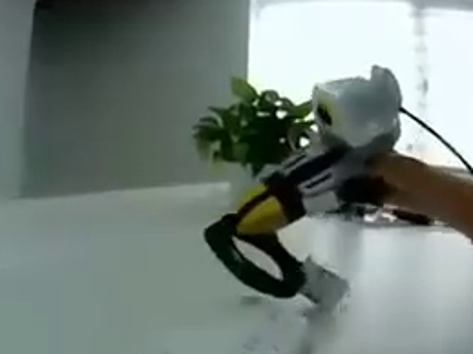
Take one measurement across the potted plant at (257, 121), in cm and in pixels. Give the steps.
Actual size ~ 27.2 cm
Edge pixels: (214, 159), (286, 97)
Size in pixels = sqrt((286 - 214)**2 + (159 - 97)**2) = 95 px
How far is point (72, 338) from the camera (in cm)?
28.5
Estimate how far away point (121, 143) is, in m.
3.024
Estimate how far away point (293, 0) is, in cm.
229.7
